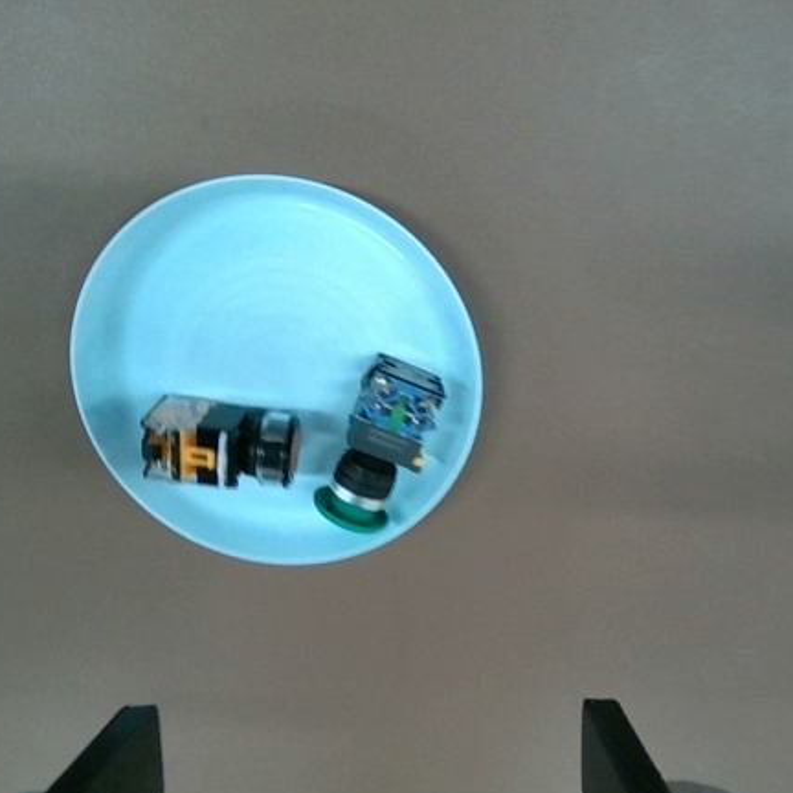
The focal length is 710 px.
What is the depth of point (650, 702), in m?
0.422
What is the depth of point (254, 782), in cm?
44.9
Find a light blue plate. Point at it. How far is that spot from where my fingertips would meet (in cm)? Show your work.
Where the fingertips would meet: pixel (375, 715), depth ≈ 16.4 cm
Light blue plate: pixel (252, 294), depth ≈ 32.2 cm
Forward = object depth − fingertip depth = 32.2 − 16.4 = 15.8 cm
Right of the fingertips ≈ -6.6 cm
Down from the fingertips ≈ -13.1 cm
Total distance = √(forward² + right² + down²) = √(15.8² + (-6.6)² + (-13.1)²) = 21.6 cm
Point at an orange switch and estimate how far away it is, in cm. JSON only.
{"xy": [217, 446], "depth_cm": 31.4}
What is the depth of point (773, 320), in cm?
32.8
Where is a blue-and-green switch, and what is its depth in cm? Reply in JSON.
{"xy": [384, 439], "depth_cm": 31.9}
